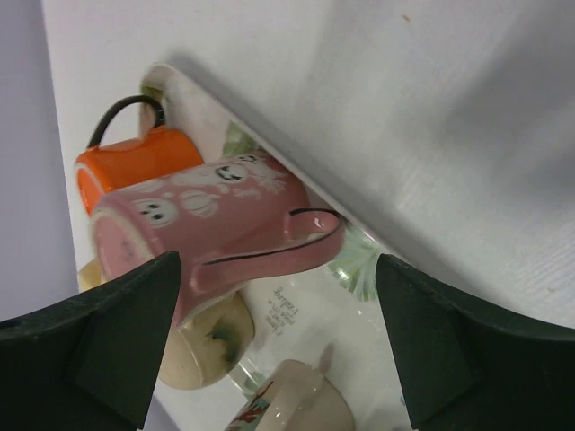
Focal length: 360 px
**Question:** If the pink mug near (238, 219) were turned to face toward the orange mug near (120, 165), which way would it face in the image, right or left?
**Answer:** Left

**Question:** Would pushing the orange mug near (120, 165) toward the gripper mean moving it leftward in the camera's view?
**Answer:** No

**Question:** Suppose you list the objects from nearest to farthest relative to the camera. Is the orange mug near (120, 165) listed earlier than the curved handle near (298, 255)?
**Answer:** No

**Question:** A robot ignoring depth compares the image sizes of the curved handle and the orange mug near (120, 165). Would it underestimate or overestimate the true size of the orange mug near (120, 165) relative to the curved handle?
**Answer:** Underestimate

